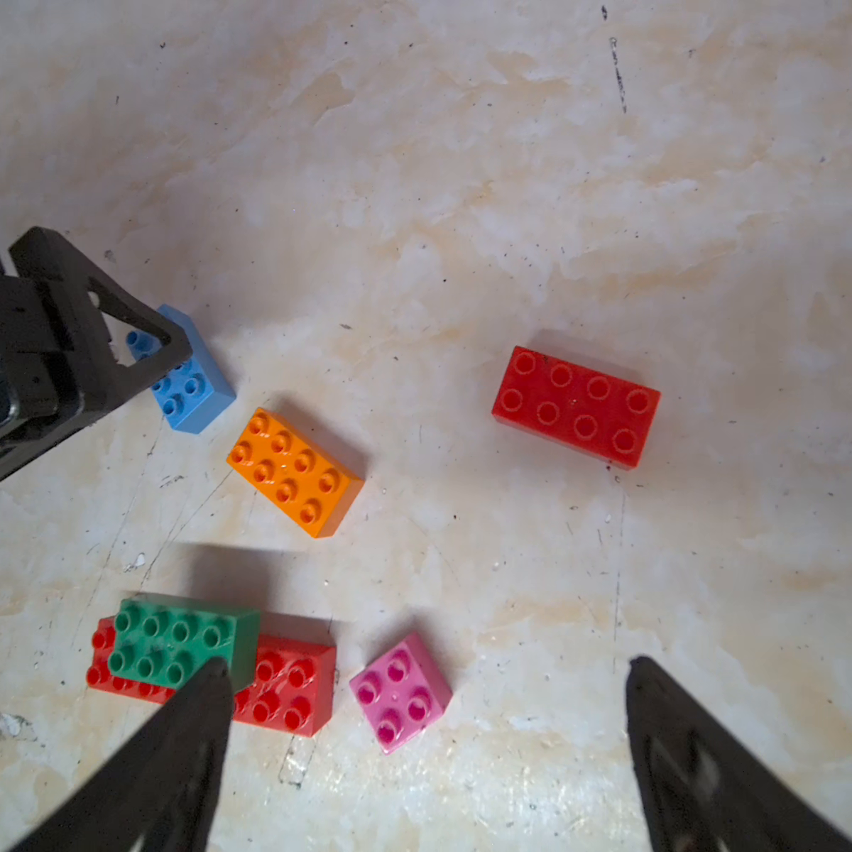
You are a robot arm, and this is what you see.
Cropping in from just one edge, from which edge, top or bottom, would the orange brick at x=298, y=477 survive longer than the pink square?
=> bottom
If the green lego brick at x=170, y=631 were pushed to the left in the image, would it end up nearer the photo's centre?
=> no
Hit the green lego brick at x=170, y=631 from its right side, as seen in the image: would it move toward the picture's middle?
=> no
